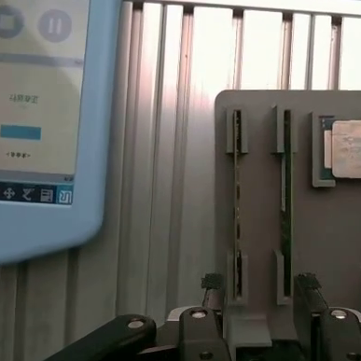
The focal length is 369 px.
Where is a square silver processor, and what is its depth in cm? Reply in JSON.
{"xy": [354, 147], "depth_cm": 27.4}
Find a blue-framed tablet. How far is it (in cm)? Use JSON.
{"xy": [17, 93], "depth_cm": 25.2}
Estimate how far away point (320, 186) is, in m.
0.28
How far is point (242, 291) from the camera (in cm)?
26.6
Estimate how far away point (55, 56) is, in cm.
25.3
